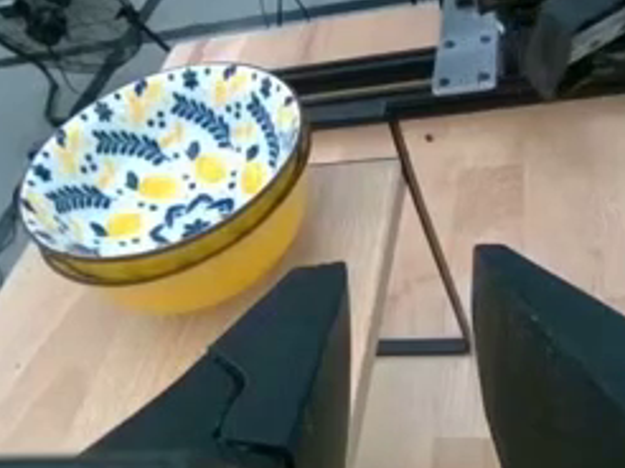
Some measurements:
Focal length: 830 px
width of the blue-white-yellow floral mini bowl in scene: 4 inches.
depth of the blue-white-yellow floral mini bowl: 15 inches.
